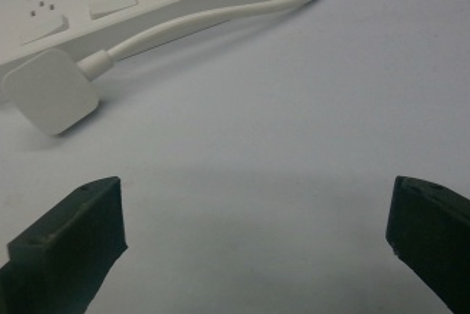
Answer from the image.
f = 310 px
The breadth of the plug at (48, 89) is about 1.4 inches.
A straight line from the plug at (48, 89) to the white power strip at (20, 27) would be 2.9 inches long.
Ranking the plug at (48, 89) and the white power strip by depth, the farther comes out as the white power strip.
